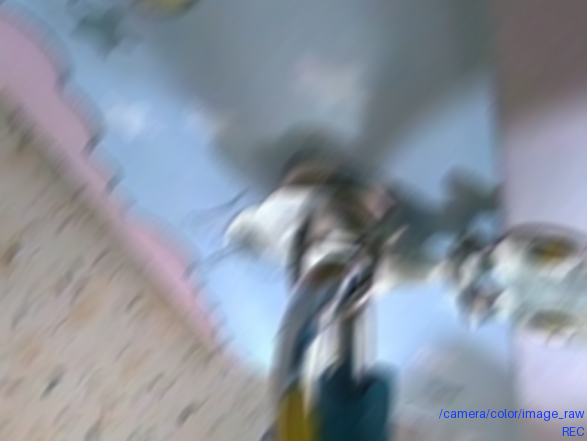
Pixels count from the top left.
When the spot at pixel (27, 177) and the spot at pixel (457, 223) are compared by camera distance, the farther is the spot at pixel (27, 177).
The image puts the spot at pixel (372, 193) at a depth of 84 mm.
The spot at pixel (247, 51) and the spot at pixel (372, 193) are 20 mm apart.
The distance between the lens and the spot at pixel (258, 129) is 84 mm.
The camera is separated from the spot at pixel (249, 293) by 127 mm.
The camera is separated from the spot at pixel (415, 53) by 65 mm.
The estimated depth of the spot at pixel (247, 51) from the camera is 73 mm.
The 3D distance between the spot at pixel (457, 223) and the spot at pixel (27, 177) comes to 61 mm.
